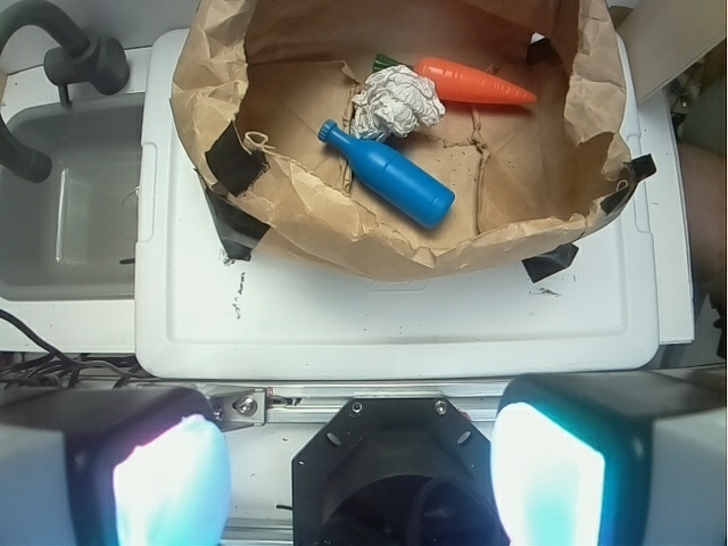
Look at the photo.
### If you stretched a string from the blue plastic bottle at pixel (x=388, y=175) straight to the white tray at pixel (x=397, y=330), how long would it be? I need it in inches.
4.5 in

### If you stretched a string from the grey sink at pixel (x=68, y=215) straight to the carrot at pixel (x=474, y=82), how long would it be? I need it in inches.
14.4 in

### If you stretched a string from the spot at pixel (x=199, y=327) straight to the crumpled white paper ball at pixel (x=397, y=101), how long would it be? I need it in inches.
8.7 in

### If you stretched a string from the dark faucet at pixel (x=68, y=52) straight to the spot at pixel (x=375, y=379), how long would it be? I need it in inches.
14.7 in

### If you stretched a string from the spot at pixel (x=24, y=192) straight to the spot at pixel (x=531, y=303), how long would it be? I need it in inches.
17.9 in

